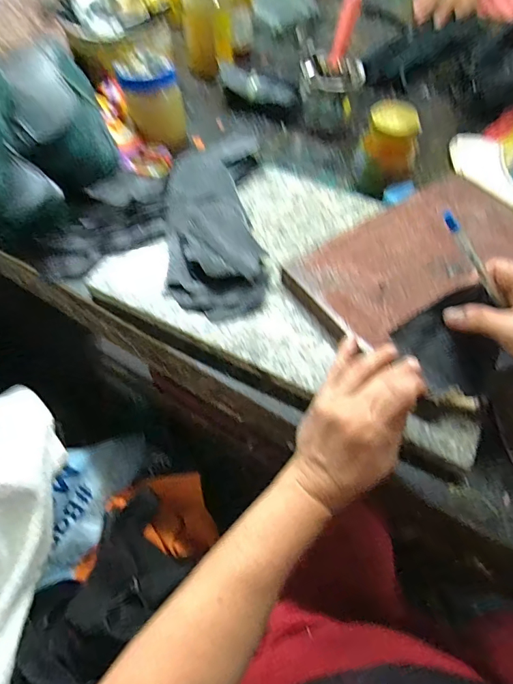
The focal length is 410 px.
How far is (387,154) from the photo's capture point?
498 millimetres

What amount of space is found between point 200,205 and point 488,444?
1.242ft

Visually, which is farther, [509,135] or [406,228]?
[509,135]

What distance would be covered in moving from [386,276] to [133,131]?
404 millimetres

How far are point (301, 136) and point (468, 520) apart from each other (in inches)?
21.10

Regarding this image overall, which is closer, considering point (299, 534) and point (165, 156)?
point (299, 534)

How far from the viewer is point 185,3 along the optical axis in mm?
625

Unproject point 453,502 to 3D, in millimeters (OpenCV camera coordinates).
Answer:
(163, 132, 339)

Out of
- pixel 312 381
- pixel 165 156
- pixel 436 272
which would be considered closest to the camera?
pixel 312 381

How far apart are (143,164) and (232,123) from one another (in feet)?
0.536

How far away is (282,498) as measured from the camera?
331 millimetres

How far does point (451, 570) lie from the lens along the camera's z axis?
590mm

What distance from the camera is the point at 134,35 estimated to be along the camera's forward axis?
564mm

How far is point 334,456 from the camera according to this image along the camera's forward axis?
0.327m

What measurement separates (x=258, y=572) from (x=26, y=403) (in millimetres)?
355

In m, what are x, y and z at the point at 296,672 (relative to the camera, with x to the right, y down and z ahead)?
(0.036, 0.297, 0.370)

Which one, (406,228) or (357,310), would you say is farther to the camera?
(406,228)

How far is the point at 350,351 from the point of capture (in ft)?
1.156

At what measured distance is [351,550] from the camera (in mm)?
573

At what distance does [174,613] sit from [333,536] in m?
0.344

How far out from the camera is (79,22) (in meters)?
0.556

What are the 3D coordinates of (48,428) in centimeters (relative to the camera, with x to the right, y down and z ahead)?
(-24.9, 10.3, 49.1)

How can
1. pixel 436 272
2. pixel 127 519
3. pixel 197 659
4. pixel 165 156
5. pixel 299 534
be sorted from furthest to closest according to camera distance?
pixel 165 156 > pixel 127 519 > pixel 436 272 > pixel 299 534 > pixel 197 659
